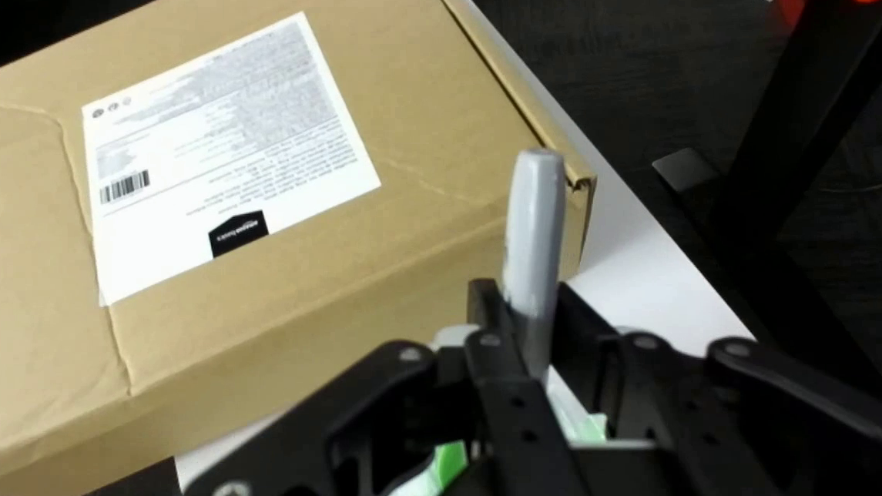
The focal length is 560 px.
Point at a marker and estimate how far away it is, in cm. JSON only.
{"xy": [534, 236], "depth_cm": 14.4}
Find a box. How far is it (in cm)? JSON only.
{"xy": [420, 68], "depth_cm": 28.7}
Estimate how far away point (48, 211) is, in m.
0.287
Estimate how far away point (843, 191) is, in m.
0.950
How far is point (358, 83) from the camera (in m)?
0.291
